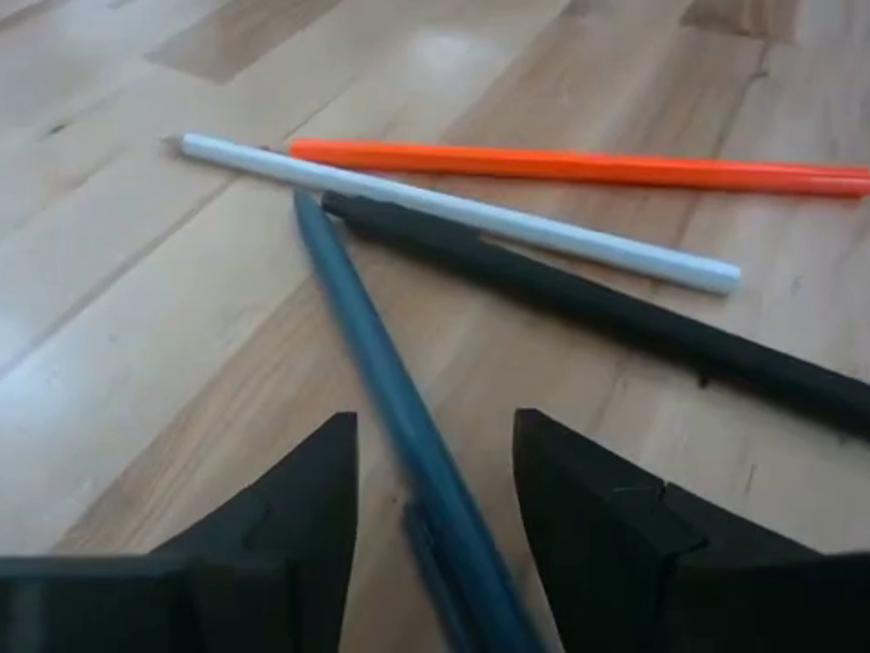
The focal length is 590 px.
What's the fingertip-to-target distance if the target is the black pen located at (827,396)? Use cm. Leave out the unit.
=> 8
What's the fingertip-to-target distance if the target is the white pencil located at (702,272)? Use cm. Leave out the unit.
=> 8
